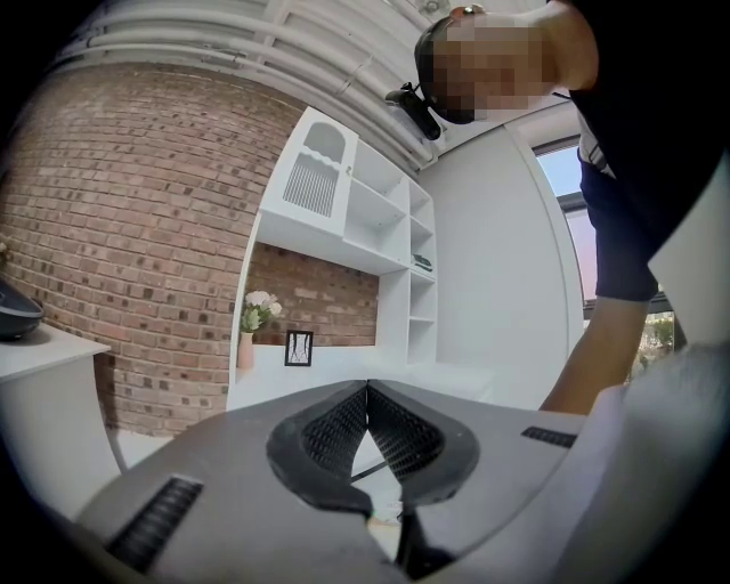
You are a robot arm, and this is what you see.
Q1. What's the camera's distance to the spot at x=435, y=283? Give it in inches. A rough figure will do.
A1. It's about 43 inches away.

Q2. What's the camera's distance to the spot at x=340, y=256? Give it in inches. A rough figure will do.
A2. It's about 32 inches away.

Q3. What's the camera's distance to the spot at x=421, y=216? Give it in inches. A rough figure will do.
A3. It's about 49 inches away.

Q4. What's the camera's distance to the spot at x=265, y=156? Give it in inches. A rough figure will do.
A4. It's about 30 inches away.

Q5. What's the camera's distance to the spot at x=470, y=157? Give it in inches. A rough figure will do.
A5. It's about 51 inches away.

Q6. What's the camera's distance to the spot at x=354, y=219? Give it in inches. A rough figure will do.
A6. It's about 40 inches away.

